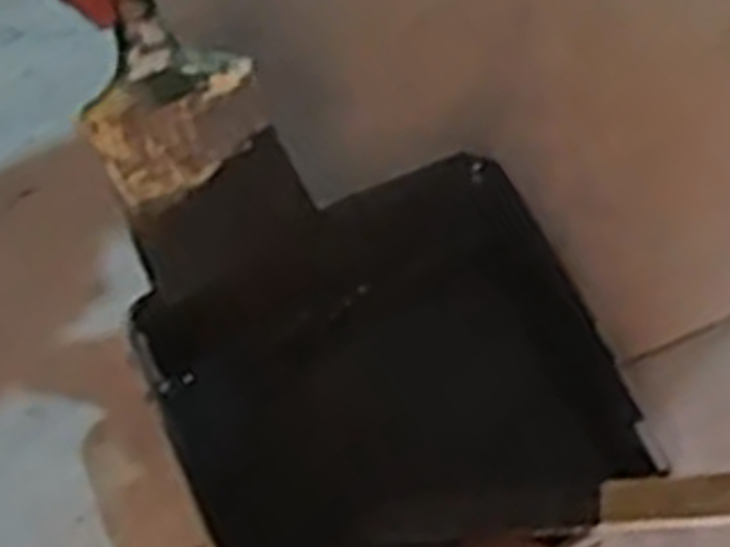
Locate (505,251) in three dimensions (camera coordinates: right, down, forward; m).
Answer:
(0.060, -0.009, 0.629)

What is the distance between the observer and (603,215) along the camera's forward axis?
666 millimetres

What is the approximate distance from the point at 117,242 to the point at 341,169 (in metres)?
0.10

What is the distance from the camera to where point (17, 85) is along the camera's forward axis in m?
0.71

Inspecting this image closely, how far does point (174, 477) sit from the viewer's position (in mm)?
632

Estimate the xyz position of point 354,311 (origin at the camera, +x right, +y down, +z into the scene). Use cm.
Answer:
(-0.4, 1.6, 62.8)

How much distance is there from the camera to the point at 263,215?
22.39 inches

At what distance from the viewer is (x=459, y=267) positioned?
0.63 meters

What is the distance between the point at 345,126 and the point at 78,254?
0.13 metres

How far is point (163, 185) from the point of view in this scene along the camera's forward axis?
553 mm

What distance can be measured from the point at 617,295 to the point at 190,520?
0.679 feet

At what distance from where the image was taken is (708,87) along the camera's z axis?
0.69 meters

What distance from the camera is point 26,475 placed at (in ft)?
2.08

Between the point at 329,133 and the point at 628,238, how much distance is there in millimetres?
143

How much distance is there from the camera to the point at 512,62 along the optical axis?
27.17 inches

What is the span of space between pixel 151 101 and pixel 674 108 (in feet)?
0.87

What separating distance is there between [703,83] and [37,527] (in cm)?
35.5

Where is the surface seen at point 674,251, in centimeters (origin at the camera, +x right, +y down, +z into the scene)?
(13.8, -1.0, 65.8)
